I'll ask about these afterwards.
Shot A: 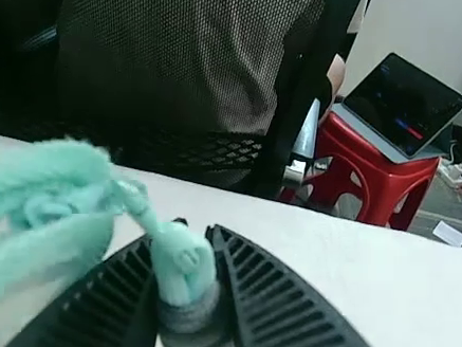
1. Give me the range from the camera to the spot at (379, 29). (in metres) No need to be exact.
1.9 m
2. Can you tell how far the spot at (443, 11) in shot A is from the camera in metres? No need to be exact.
1.9 m
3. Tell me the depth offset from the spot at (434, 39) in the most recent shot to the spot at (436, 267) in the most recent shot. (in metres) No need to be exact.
-1.5 m
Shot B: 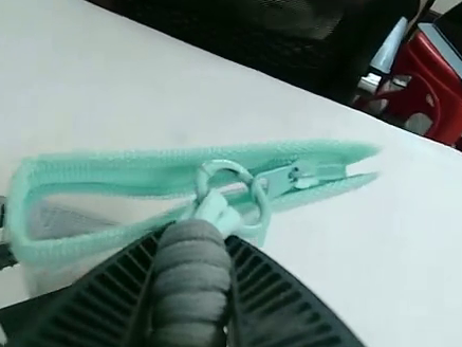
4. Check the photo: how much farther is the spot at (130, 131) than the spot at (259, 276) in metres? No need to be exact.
0.3 m
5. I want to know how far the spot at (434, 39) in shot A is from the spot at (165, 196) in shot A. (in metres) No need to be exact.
1.8 m
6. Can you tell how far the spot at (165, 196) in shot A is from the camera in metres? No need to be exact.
0.4 m
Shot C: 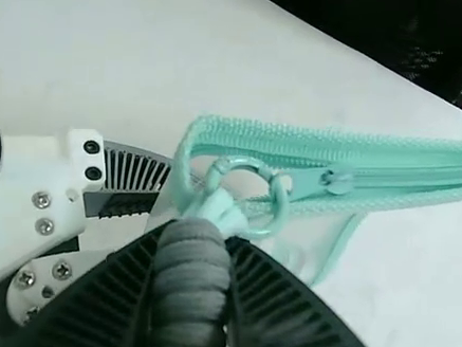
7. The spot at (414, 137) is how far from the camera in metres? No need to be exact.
0.5 m
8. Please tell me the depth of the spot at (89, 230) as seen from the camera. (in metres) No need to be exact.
0.3 m
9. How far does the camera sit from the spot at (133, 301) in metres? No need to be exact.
0.1 m
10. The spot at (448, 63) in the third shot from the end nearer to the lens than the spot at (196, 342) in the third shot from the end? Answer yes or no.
no
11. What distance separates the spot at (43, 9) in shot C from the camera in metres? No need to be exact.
0.4 m
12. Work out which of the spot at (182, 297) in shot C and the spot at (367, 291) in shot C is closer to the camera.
the spot at (182, 297) in shot C
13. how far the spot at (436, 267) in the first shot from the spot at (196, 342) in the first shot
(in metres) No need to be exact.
0.4 m
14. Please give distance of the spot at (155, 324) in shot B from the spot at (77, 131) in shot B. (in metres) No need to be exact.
0.4 m
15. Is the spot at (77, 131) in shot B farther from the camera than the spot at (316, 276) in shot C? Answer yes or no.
yes
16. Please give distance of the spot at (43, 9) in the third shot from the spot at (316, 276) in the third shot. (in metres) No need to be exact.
0.3 m
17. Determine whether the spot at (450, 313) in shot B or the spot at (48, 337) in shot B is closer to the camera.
the spot at (48, 337) in shot B
